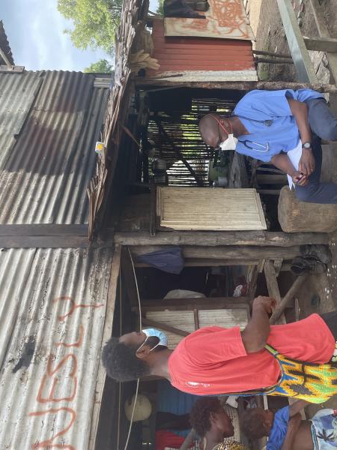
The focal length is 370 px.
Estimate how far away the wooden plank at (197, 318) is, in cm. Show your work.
Edges: (195, 309), (197, 329)
Physical size ~ 28.7 cm
Size in pixels = sqrt((197 - 195)**2 + (329 - 309)**2) = 20 px
Distance from the camera = focal length * physical size / size in pixels = 370 * 28.7 / 20 = 531.0 cm
